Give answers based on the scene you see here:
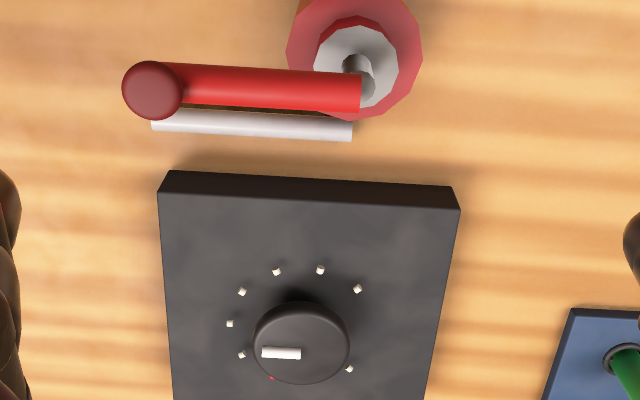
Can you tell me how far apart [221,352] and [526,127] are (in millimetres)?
274

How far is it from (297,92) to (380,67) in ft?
0.207

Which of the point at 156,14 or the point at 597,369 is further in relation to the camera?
the point at 597,369

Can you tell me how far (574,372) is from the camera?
1.594 feet

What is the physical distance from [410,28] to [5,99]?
26.9 cm

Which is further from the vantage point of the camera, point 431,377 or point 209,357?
point 431,377

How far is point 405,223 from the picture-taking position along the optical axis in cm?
39.4

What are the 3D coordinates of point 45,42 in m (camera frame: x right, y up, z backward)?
(-0.173, 0.099, -0.375)

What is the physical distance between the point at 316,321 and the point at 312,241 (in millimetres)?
53

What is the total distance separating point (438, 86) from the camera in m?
0.386

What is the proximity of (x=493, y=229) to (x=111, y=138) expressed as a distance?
27.9cm

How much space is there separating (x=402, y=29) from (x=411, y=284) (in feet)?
0.595

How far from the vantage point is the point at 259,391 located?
46.9 cm

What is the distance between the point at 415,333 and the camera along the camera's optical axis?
439mm

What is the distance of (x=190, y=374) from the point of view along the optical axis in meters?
0.461

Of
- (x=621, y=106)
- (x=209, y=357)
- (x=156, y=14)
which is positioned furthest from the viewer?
(x=209, y=357)

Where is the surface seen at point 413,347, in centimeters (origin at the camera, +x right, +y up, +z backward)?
(7.0, -11.1, -44.5)

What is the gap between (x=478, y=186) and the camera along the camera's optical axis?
1.377 ft

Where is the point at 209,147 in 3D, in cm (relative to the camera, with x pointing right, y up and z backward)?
(-7.6, 3.6, -40.8)

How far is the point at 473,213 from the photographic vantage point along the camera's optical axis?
0.430 m

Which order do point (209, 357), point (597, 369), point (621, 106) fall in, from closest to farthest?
point (621, 106), point (209, 357), point (597, 369)

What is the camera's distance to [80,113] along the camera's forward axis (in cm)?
39.8

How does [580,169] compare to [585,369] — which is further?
[585,369]
